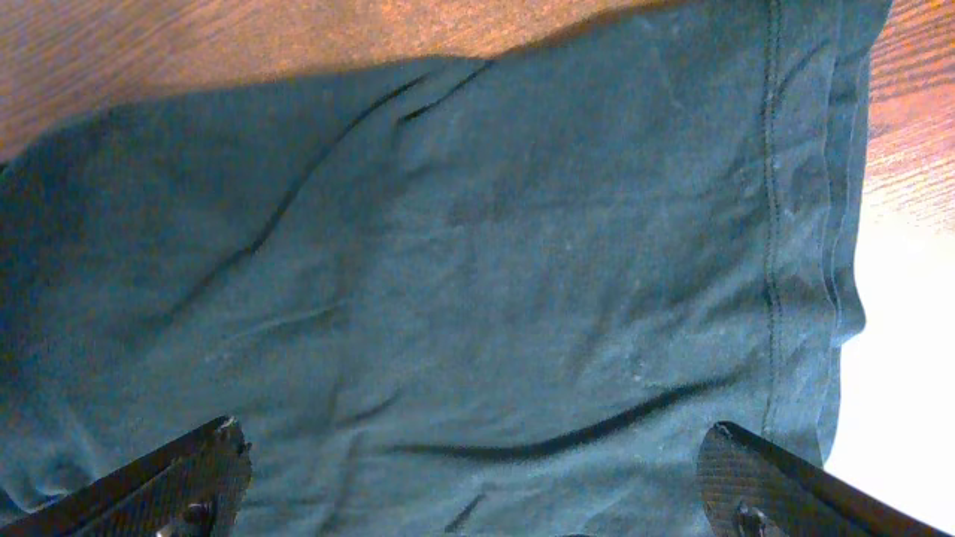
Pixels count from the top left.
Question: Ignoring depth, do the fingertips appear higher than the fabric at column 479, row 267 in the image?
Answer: no

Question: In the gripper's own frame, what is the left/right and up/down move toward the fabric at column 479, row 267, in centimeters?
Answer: right: 0.2 centimeters and down: 2.7 centimeters

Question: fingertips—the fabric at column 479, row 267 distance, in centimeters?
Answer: 14.6 centimeters

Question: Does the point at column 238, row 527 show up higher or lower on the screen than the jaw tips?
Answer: lower

